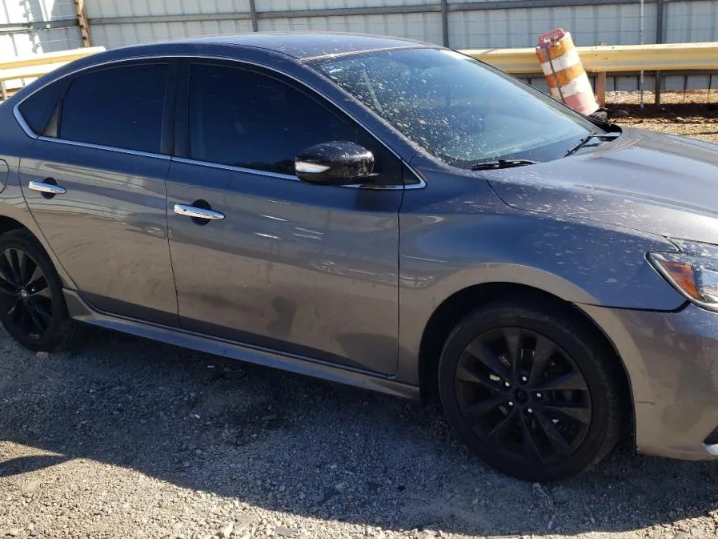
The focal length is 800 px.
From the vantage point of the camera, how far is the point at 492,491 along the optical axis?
317cm

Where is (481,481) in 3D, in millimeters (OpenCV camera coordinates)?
(499, 863, 3241)

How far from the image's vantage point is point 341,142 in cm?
328

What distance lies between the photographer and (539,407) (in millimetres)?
3053

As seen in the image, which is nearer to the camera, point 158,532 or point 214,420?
point 158,532

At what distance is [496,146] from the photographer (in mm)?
3499

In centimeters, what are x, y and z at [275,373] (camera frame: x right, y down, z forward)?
(-45, 56, 437)

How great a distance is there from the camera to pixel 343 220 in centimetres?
333

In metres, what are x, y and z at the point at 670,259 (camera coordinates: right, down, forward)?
(1.08, -0.04, 2.72)

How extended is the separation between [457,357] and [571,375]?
465 mm

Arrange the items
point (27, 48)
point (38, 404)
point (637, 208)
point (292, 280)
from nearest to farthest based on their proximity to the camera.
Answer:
point (637, 208) < point (292, 280) < point (38, 404) < point (27, 48)

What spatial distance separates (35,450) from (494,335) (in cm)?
224

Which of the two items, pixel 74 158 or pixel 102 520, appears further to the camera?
pixel 74 158

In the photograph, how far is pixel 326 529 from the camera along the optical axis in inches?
120

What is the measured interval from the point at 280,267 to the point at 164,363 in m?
1.46

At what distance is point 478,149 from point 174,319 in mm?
1742

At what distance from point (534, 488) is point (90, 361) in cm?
278

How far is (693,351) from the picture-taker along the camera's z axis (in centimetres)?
266

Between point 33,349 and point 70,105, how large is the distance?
147 centimetres

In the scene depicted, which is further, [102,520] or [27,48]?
[27,48]

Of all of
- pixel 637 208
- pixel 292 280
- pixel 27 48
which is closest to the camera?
pixel 637 208

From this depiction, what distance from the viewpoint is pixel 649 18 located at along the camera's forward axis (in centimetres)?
1368

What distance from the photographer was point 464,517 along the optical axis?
120 inches
